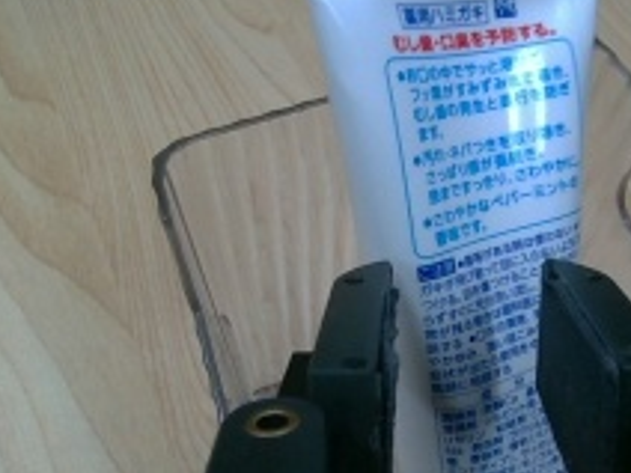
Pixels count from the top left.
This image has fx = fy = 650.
Input: Pixel 299,426 is how far from the camera (cm)? Reply in plain English.
Output: 6.7 centimetres from the camera.
Input: Which lies at the greater depth: pixel 334,394 or pixel 287,141? Reply in plain English.
Output: Pixel 287,141 sits farther back.
Input: Pixel 453,72: less than 4 centimetres from camera? (Y/N)
Output: N
